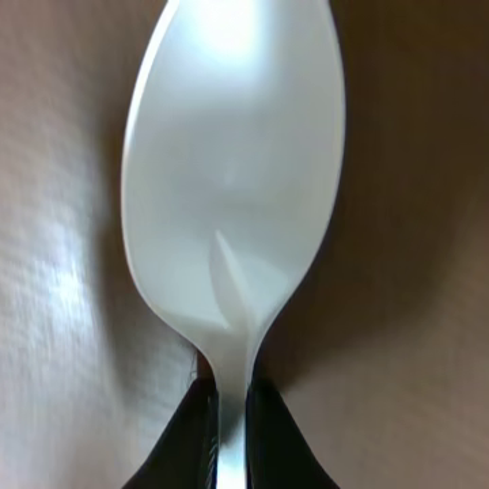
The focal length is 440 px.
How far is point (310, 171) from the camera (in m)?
0.075
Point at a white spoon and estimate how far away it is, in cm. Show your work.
Position in the image: (232, 151)
Edge pixels: (124, 234), (316, 247)
Apparent size = √((316 − 124)² + (247 − 234)²) = 192 px
True size ≈ 3.5 cm
Depth = focal length × true size / apparent size = 440 × 3.5 / 192 = 8.0 cm
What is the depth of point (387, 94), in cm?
7.7
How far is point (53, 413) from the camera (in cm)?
10.5
